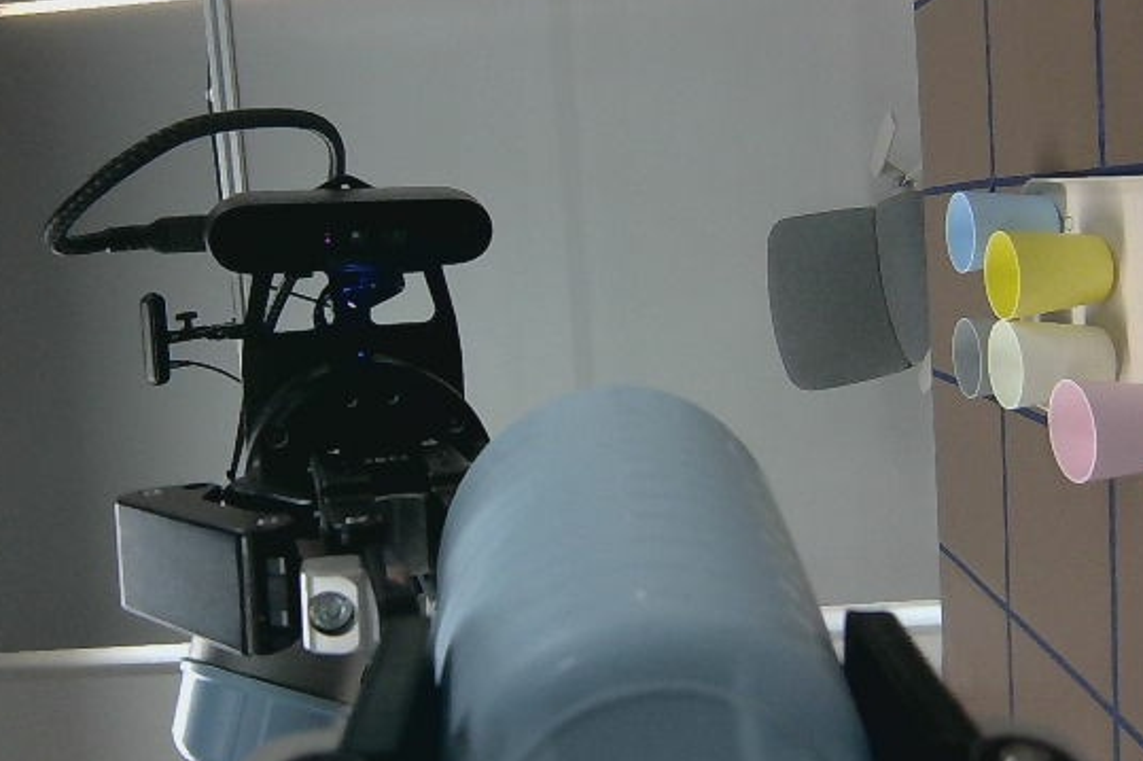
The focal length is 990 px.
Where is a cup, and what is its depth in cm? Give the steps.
Pixel: (1110, 431)
Edges: (1126, 384), (1126, 473)
Apparent size = 473 - 384 = 89 px
Actual size ≈ 6.3 cm
Depth = focal length · actual size / apparent size = 990 · 6.3 / 89 = 70.1 cm
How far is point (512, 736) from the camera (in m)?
0.12
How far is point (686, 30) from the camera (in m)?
2.45
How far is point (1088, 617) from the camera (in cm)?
90.9
